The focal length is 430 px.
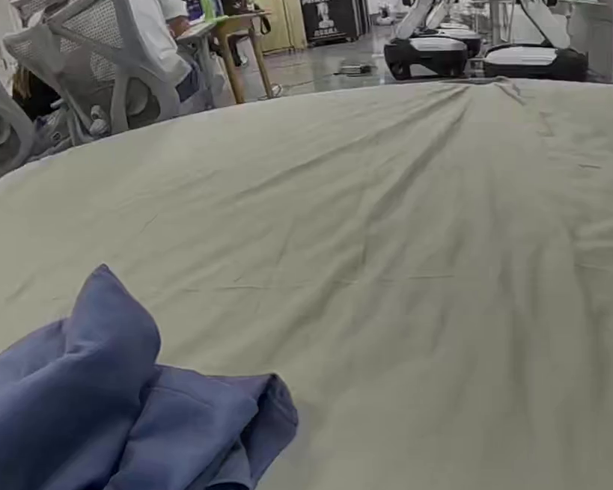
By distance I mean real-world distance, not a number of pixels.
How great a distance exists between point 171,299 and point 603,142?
58.4 cm

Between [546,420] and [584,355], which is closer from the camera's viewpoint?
[546,420]

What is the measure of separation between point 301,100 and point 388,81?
117.81 inches

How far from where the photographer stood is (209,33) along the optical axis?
1.509m

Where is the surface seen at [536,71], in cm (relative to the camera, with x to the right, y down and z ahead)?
(142.5, -117.3, 235.7)

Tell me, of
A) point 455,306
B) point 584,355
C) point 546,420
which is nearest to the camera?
point 546,420

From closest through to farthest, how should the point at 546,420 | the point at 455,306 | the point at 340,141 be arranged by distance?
the point at 546,420, the point at 455,306, the point at 340,141

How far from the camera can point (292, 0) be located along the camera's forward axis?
6.818m

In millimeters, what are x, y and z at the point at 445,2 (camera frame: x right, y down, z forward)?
(1144, -2173, 3268)

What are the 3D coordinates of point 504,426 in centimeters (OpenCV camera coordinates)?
(10.2, 9.2, 19.0)

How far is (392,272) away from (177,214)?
29.6cm

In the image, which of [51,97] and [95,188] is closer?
[95,188]

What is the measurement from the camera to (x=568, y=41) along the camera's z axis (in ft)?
7.601

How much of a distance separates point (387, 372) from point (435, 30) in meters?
4.038

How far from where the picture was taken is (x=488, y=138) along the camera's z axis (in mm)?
554

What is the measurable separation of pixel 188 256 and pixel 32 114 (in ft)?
5.471

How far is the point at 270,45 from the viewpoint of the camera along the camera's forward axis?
7.120 meters

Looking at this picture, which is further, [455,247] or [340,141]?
[340,141]

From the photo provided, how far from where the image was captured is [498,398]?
0.206m

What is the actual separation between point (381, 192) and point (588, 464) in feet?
1.104

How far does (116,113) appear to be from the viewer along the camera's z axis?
52.36 inches

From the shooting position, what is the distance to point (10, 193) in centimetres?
97.4

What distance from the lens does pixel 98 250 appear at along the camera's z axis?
47.6 centimetres
